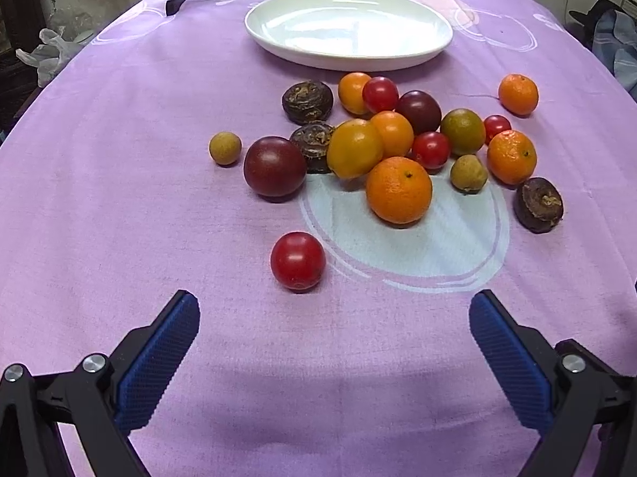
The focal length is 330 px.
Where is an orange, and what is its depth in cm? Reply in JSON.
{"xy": [399, 189], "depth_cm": 19.8}
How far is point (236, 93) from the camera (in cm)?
30.4
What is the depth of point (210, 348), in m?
0.162
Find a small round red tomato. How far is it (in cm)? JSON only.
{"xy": [298, 259], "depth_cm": 17.3}
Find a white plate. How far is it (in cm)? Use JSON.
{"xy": [324, 29], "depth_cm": 38.8}
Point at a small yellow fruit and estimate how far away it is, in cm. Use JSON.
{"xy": [226, 147], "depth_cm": 23.2}
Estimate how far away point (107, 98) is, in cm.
30.0
